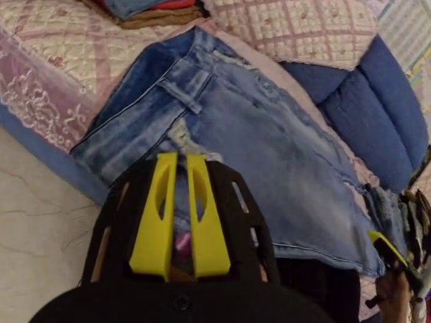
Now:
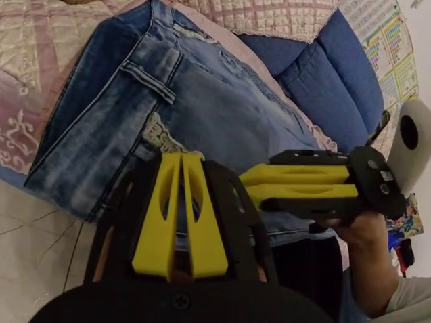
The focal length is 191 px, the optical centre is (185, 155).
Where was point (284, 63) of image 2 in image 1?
[326, 91]
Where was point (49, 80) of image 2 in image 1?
[103, 86]
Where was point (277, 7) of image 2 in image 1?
[315, 35]
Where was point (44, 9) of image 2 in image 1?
[102, 31]
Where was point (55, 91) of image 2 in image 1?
[106, 94]
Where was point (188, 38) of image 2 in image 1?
[225, 63]
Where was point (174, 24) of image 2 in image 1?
[214, 50]
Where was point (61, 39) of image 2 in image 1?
[114, 57]
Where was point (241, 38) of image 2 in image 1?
[283, 66]
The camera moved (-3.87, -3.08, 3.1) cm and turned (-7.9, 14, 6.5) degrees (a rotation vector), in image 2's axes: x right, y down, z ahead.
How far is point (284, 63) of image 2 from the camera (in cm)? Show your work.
In image 1: (326, 91)
Lens distortion: too large to triangulate
Depth ≈ 72.1 cm
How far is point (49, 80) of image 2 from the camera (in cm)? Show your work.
In image 1: (103, 86)
Lens distortion: too large to triangulate
Depth ≈ 15.7 cm
